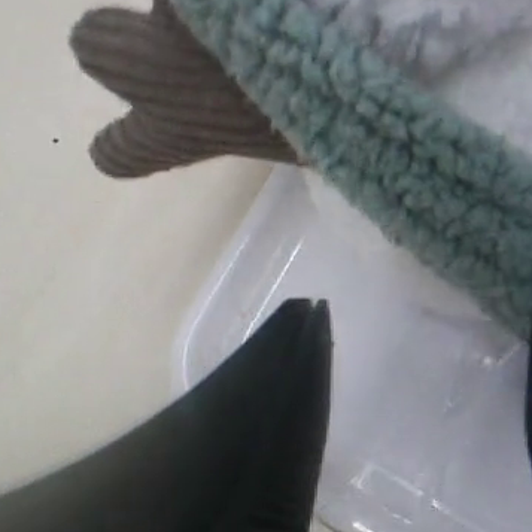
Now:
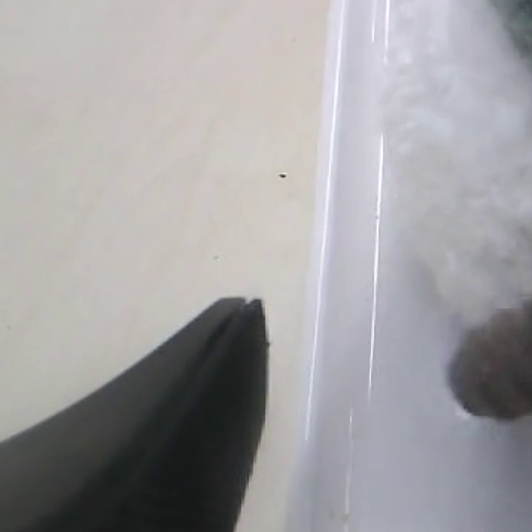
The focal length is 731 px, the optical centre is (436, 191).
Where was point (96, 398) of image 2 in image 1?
on the gripper
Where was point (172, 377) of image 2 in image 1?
on the gripper
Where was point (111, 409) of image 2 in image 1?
on the gripper
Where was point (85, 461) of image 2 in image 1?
on the gripper
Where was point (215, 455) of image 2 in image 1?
on the gripper
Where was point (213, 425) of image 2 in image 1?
on the gripper
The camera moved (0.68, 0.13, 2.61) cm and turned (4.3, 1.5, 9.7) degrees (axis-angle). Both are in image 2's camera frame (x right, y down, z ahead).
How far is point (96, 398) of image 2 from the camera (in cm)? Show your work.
Same point in image 1: it moves with the camera, so can't triangulate
Depth by eye: about 8.3 cm
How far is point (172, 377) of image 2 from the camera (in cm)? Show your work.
Same point in image 1: it moves with the camera, so can't triangulate
Depth by eye: about 8.8 cm
